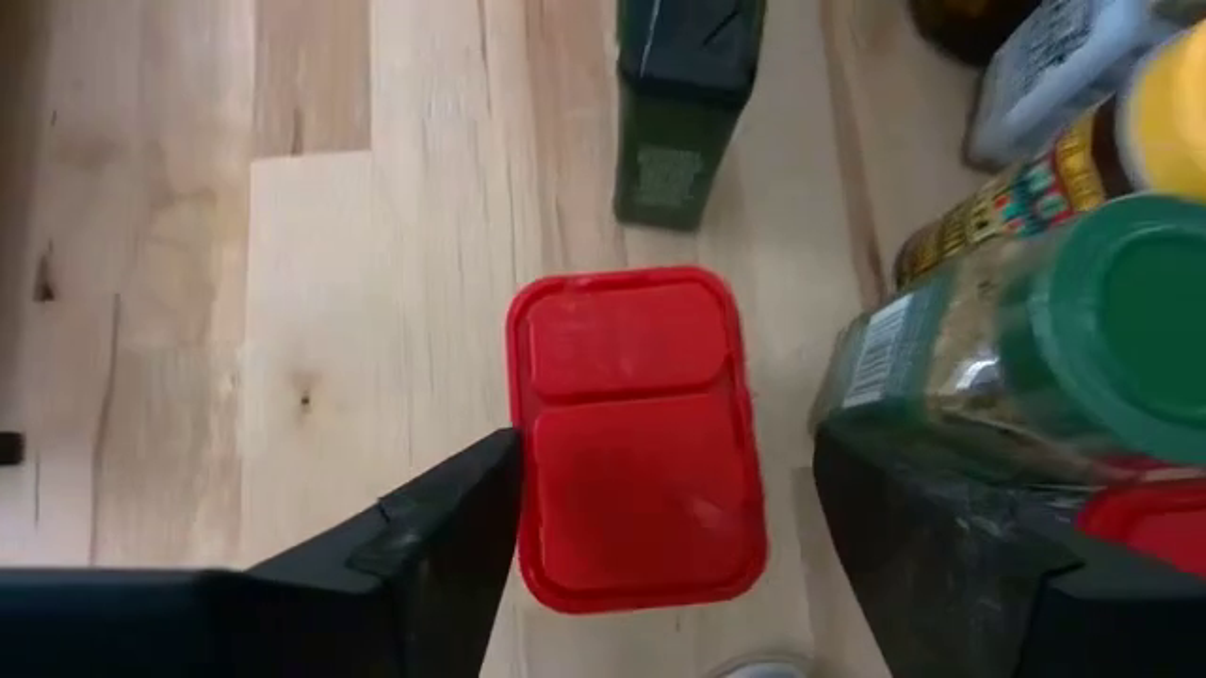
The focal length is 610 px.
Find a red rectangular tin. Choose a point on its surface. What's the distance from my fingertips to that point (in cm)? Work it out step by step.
Where the fingertips would meet: pixel (663, 450), depth ≈ 11.0 cm
Red rectangular tin: pixel (635, 439), depth ≈ 11.0 cm
Ahead = object depth - fingertip depth = 11.0 - 11.0 = 0.0 cm
Right of the fingertips ≈ -0.5 cm
Down from the fingertips ≈ -0.2 cm
Straight-line distance = √(ahead² + right² + down²) = √(0.0² + (-0.5)² + (-0.2)²) = 0.5 cm
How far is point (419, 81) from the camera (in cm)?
22.4
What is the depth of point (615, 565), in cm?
10.7
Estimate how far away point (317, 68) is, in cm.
22.5
